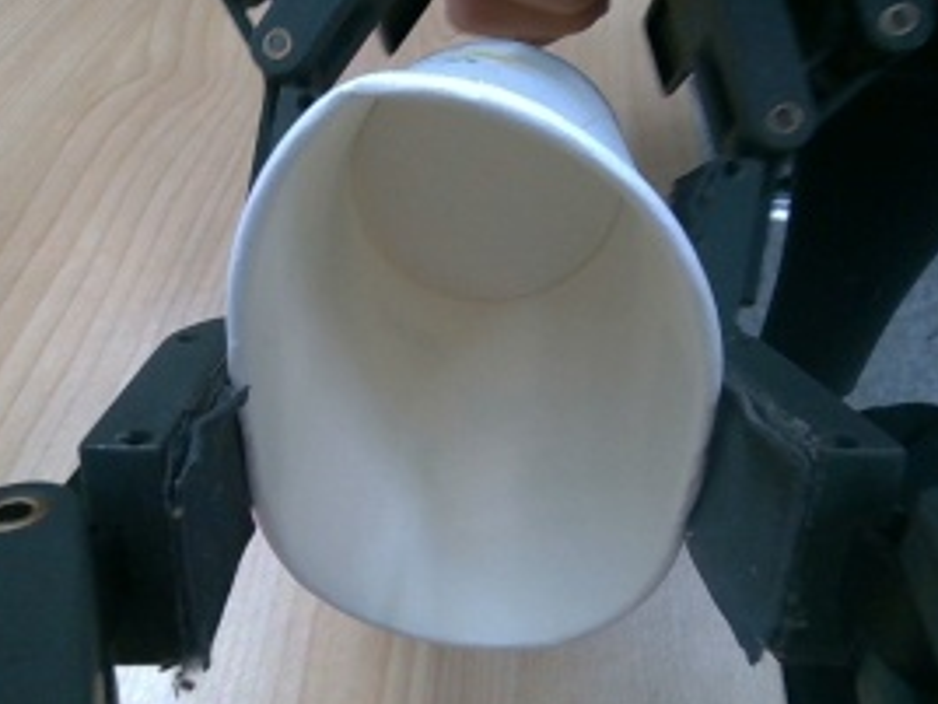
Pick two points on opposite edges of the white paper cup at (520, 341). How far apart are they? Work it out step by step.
True span ≈ 5.5 cm
Edges: (248, 391), (713, 307)
Span in pixels = √((713 - 248)² + (391 - 307)²) = 473 px
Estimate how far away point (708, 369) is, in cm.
8.5
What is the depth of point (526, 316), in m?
0.14
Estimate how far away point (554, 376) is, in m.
0.12
